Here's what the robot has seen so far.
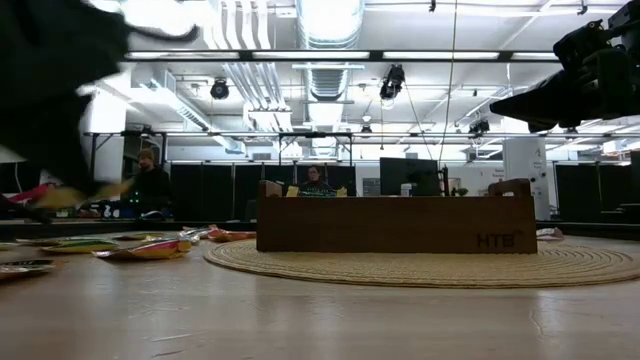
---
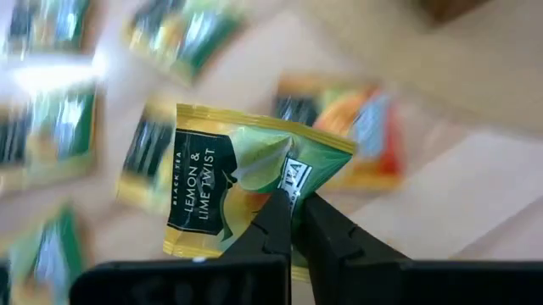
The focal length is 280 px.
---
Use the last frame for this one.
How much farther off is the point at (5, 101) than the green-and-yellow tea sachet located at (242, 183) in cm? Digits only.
9.3

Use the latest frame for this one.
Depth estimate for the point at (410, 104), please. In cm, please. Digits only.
16.0

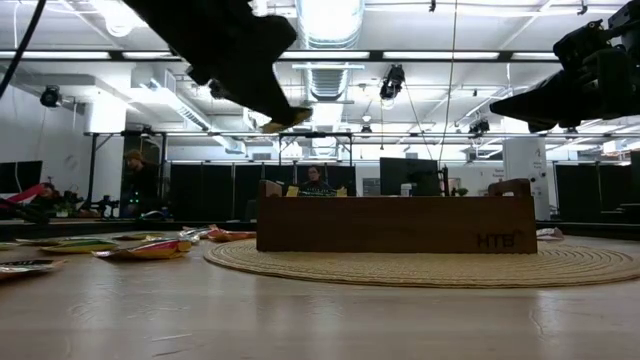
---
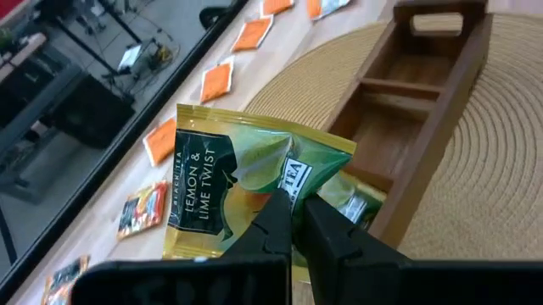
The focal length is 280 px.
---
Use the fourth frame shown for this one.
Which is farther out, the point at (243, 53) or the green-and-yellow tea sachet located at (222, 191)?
point at (243, 53)

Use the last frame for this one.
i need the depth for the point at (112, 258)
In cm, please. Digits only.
33.3

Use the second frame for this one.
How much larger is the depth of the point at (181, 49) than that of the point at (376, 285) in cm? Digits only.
14.5

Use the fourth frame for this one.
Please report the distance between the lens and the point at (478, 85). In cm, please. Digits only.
23.5

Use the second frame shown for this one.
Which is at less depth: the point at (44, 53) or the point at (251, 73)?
point at (251, 73)

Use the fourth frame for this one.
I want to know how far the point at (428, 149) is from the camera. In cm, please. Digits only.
18.5

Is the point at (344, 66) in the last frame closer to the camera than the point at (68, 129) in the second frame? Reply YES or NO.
NO

